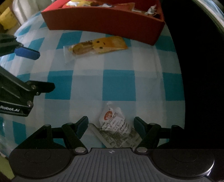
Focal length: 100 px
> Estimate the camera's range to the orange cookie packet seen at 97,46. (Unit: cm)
18.6 centimetres
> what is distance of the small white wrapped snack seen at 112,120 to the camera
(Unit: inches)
5.7 inches
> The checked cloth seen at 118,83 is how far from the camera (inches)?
6.8 inches
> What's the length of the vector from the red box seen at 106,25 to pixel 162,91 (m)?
0.169 metres
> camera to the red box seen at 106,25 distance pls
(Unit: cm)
17.9 centimetres
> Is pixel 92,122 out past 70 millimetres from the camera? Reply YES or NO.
YES
